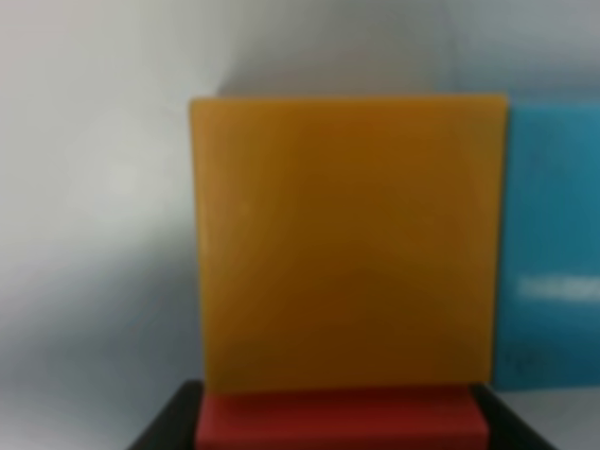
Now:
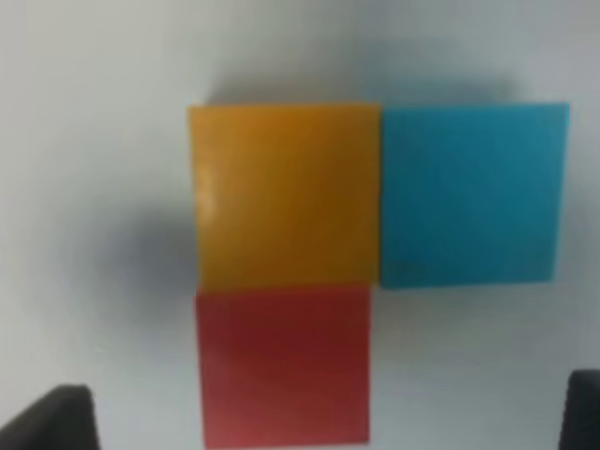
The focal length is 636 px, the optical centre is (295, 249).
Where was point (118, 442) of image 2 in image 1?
out of view
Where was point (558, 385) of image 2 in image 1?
out of view
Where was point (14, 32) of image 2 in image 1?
out of view
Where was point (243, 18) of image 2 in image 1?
out of view
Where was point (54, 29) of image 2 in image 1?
out of view
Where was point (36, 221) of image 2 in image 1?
out of view
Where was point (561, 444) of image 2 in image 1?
on the gripper
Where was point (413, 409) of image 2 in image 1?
out of view
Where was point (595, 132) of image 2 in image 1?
out of view
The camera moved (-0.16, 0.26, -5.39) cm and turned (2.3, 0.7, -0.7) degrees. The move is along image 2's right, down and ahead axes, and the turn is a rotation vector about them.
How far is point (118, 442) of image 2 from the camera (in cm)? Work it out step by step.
Same point in image 1: out of view, so can't triangulate
Estimated depth ≈ 18.2 cm
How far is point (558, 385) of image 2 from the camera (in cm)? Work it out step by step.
Same point in image 1: out of view, so can't triangulate
Estimated depth ≈ 18.2 cm
